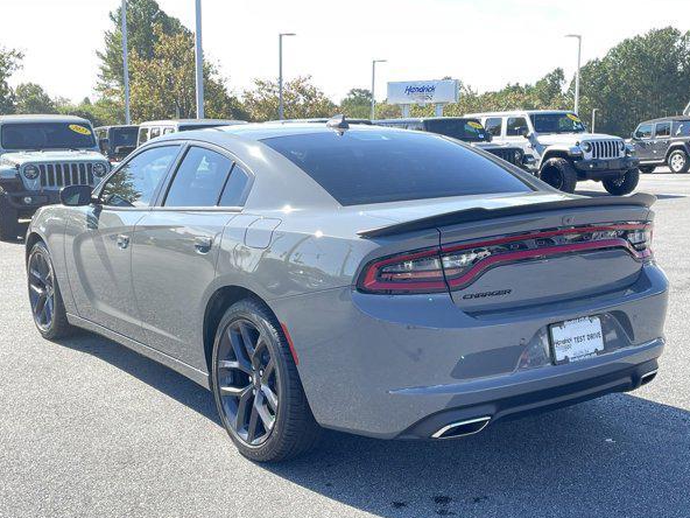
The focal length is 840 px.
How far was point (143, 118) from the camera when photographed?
184 ft

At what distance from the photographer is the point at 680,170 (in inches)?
1093

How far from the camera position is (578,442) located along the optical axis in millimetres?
4028

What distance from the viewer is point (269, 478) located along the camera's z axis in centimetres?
372

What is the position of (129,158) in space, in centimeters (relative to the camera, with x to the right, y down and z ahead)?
(-139, -65, 541)

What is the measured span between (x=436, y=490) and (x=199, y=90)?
20689 millimetres

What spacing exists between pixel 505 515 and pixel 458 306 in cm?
84

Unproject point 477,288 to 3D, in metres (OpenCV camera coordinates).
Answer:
(0.51, 0.12, 3.26)

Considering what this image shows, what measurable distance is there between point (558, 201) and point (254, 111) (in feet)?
192

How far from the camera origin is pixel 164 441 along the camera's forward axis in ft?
13.7

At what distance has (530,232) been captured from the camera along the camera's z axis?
336cm

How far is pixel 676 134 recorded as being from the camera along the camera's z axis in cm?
2783

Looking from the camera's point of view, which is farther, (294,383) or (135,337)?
(135,337)

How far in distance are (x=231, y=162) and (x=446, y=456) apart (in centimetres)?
182

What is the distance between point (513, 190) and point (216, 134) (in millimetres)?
1641

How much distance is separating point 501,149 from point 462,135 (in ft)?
6.46

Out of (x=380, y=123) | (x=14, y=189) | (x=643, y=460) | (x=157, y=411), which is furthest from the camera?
(x=380, y=123)

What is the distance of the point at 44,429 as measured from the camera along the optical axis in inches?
173

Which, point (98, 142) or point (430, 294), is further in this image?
point (98, 142)

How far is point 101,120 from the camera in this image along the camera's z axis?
7804 cm

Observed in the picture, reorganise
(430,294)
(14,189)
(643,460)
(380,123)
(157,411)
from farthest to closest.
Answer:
(380,123), (14,189), (157,411), (643,460), (430,294)

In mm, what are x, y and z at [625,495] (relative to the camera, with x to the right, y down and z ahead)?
(1146, 965, 3425)

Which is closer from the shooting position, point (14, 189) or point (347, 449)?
point (347, 449)
